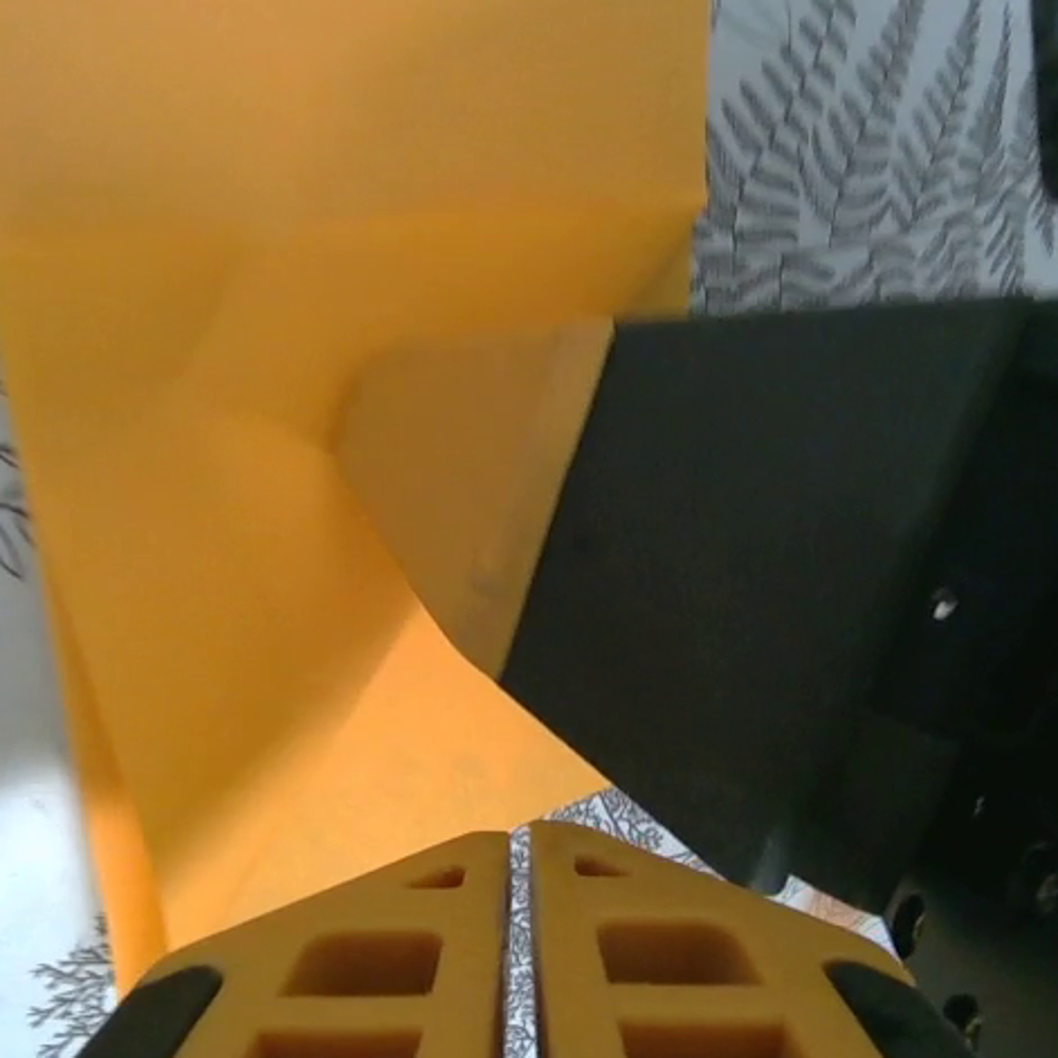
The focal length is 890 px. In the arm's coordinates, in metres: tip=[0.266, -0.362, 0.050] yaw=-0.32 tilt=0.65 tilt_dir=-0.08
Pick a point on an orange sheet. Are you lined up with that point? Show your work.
Orange sheet: at (234, 196)
Spot straight below the gripper: (354, 727)
Offset right in the image ≈ -0.009 m
Offset up in the image ≈ 0.070 m
Image right, in the arm's axes = (cos(yaw), sin(yaw)) = (cos(-0.32), sin(-0.32)) = (0.949, -0.315)
Image up, in the arm's axes = (-sin(yaw), cos(yaw)) = (0.315, 0.949)
Move = offset right × image right + offset up × image up = -0.009 × (0.949, -0.315) + 0.070 × (0.315, 0.949) = (0.014, 0.069) m
Goal = tip + move = (0.266, -0.362) + (0.014, 0.069) = (0.280, -0.293) m
Length of the move = √(0.014² + 0.069²) = 0.070 m
Lined up (within 0.02 m)? 0.070 ≥ 0.02, so no
